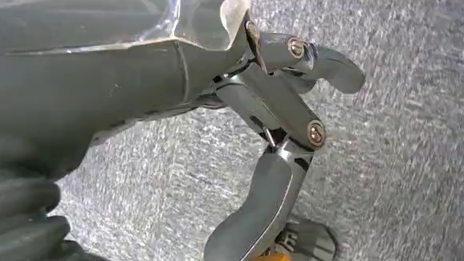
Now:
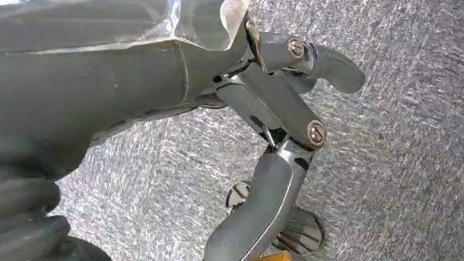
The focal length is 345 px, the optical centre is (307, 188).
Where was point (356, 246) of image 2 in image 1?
[371, 254]
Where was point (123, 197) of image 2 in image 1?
[135, 223]
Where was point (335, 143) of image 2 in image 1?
[341, 152]
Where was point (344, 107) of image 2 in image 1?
[348, 116]
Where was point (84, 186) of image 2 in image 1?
[97, 216]
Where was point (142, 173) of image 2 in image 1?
[153, 199]
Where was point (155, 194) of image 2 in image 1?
[166, 218]
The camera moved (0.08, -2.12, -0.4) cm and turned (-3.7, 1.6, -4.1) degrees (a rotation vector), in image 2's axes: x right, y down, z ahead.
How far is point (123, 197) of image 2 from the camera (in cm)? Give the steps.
Same point in image 1: (135, 223)
Lens distortion: small
With the camera's turn undone = (135, 223) rotated by (3.7, -1.6, 4.1) degrees = (122, 188)
Parallax in y = 188 - 197 = -9 px, too small to triangulate
Estimated depth: about 91.1 cm
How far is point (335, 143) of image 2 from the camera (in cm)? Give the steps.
Same point in image 1: (341, 152)
Lens distortion: small
With the camera's turn undone = (341, 152) rotated by (3.7, -1.6, 4.1) degrees = (335, 132)
Parallax in y = 132 - 143 = -11 px
Pixels from centre = 132 - 188 = -56 px
Depth = (focal length * move down - pixels from centre * move ahead) / parallax = (345 * (-2.12) - (-56) * (-0.4)) / (-11) = (-731.4 - 22.4) / (-11) = -753.8 / (-11) = 68.5 cm
